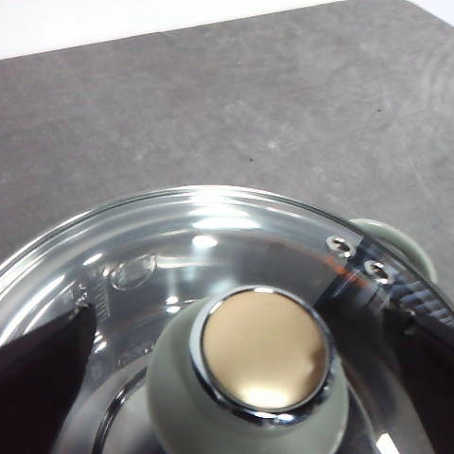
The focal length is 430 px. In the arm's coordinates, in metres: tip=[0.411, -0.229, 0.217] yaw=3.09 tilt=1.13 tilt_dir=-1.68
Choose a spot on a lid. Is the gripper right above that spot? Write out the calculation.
Lid: at (138, 257)
Spot straight below the gripper: (237, 329)
Offset right in the picture ≈ -0.046 m
Offset up in the picture ≈ 0.074 m
Picture right, in the arm's axes = (cos(yaw), sin(yaw)) = (cos(3.09), sin(3.09)) = (-0.999, 0.052)
Picture up, in the arm's axes = (-sin(yaw), cos(yaw)) = (-0.052, -0.999)
Move = offset right · picture right + offset up · picture up = -0.046 · (-0.999, 0.052) + 0.074 · (-0.052, -0.999) = (0.042, -0.076) m
New position = tip + move = (0.411, -0.229) + (0.042, -0.076) = (0.453, -0.305) m
Distance to move = √(0.042² + (-0.076)²) = 0.087 m
Lined up (within 0.02 m)? 0.087 ≥ 0.02, so no
